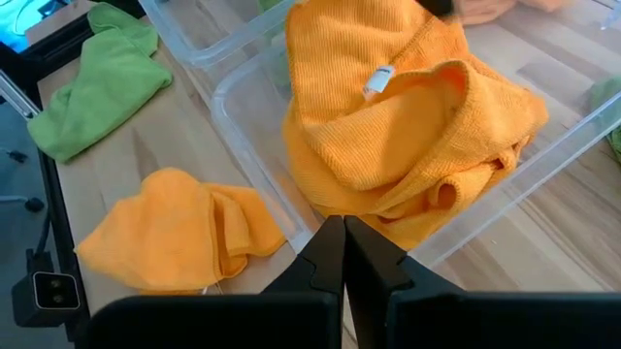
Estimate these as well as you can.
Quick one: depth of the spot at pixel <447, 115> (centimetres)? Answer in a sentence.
Along the camera's viewing axis, the spot at pixel <447, 115> is 19.2 centimetres out.
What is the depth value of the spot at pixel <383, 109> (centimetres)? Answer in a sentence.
The z-distance from the camera to the spot at pixel <383, 109> is 20.5 centimetres.
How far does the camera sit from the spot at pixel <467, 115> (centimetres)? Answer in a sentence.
The estimated depth of the spot at pixel <467, 115> from the camera is 17.9 centimetres.
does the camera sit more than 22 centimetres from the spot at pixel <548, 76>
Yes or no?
yes
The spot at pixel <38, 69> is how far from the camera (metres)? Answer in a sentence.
From the lens, the spot at pixel <38, 69> is about 0.546 metres away.
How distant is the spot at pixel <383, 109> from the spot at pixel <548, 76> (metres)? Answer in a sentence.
The spot at pixel <548, 76> and the spot at pixel <383, 109> are 0.264 metres apart.
